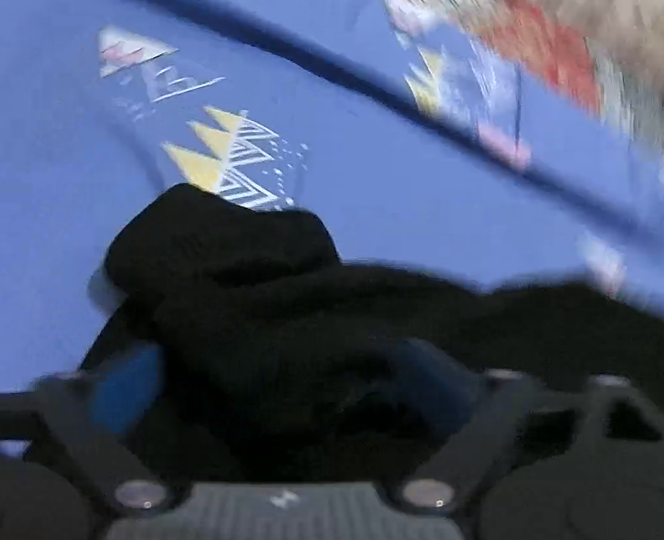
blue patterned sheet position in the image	(10, 177)
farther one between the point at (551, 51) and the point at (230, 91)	The point at (551, 51)
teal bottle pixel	No teal bottle visible
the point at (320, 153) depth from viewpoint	41.9 cm
